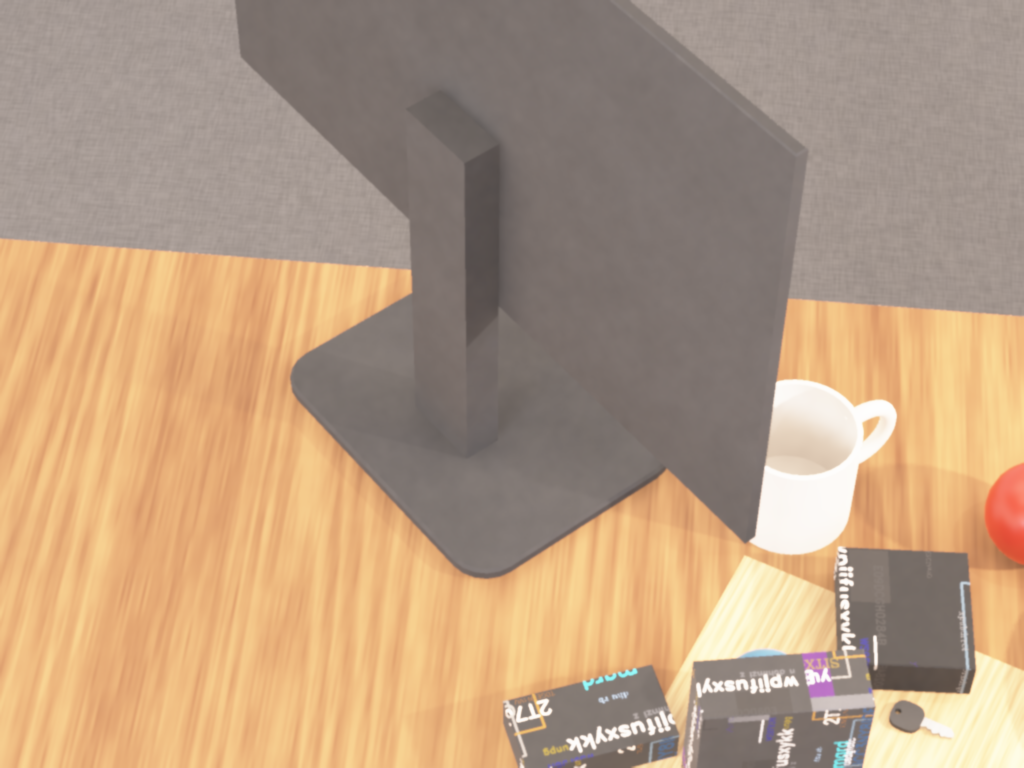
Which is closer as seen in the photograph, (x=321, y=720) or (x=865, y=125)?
(x=321, y=720)

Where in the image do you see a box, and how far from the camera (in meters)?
[593, 723], 1.502 meters

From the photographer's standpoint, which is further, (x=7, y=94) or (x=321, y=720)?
(x=7, y=94)

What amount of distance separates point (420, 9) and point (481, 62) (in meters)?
0.056

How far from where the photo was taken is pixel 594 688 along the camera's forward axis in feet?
4.978

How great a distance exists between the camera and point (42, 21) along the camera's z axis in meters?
3.085

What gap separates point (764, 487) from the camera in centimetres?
157.0

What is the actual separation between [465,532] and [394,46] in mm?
313

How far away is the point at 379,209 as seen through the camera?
2.892 metres

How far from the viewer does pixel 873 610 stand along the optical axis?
1.551 metres

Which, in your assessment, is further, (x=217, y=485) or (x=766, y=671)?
(x=217, y=485)

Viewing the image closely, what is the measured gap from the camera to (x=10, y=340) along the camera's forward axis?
1.720 meters

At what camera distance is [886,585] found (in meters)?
1.563

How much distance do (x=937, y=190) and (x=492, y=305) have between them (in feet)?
4.805

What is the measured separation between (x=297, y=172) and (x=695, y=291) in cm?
162.6

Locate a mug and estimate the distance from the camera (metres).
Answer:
(811,448), 1.646 metres

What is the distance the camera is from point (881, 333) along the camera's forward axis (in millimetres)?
1730

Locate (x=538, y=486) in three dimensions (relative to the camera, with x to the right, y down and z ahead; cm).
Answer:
(1.7, 6.5, 163.3)

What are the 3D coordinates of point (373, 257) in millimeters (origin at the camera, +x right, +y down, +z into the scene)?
(-154, -140, 2846)
